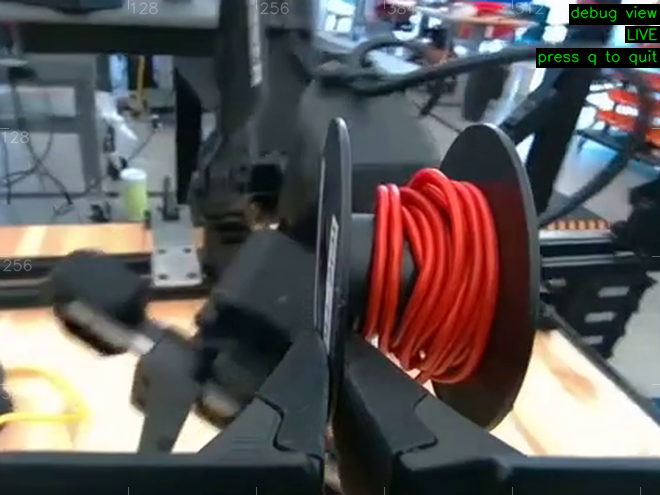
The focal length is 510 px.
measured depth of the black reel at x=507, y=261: 10.8 cm
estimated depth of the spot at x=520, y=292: 10.3 cm
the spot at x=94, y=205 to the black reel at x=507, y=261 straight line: 219.3 cm
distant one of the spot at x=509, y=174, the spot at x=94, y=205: the spot at x=94, y=205
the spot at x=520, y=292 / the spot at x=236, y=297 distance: 11.9 cm
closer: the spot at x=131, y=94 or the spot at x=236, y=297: the spot at x=236, y=297
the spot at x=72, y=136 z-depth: 213.6 cm
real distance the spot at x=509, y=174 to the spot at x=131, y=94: 368.7 cm
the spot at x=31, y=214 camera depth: 196.8 cm
